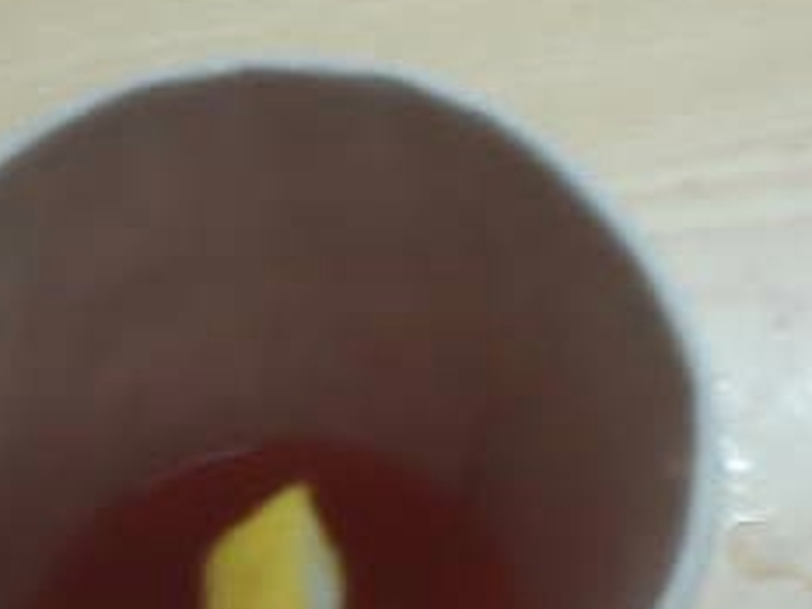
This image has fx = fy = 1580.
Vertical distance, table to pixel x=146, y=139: 8.8 centimetres
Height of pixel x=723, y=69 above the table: 0.0 centimetres
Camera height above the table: 20.4 centimetres
